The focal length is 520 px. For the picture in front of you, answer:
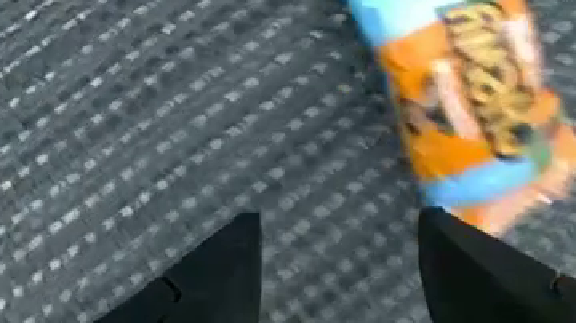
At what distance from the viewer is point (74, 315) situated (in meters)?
0.12

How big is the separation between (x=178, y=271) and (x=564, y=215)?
0.10 m

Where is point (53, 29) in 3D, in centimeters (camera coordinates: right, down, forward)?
(-5.3, -3.0, 11.6)

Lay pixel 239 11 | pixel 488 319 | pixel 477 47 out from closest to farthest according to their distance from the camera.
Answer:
1. pixel 488 319
2. pixel 477 47
3. pixel 239 11

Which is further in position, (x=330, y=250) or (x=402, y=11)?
(x=330, y=250)

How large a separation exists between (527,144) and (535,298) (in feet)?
0.14

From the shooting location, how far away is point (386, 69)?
0.10 m

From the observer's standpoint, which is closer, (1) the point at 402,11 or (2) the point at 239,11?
(1) the point at 402,11

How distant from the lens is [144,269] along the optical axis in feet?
0.40

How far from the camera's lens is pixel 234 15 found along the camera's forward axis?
0.393 ft

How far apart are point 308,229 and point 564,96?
2.89 inches

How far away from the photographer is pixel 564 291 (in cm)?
6.9

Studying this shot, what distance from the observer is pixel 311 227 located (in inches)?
4.97

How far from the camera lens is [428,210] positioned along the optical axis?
106 mm

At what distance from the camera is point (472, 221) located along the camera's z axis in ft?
0.36

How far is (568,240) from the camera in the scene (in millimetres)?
134

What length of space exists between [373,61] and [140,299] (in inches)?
3.20

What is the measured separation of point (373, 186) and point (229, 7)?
0.180 feet

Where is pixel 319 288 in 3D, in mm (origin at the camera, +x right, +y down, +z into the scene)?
(8, 31, 128)

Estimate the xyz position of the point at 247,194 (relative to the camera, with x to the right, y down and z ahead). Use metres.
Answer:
(-0.010, 0.008, 0.124)

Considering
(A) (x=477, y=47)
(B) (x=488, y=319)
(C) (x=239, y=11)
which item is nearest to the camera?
(B) (x=488, y=319)

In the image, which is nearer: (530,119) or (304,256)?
(530,119)
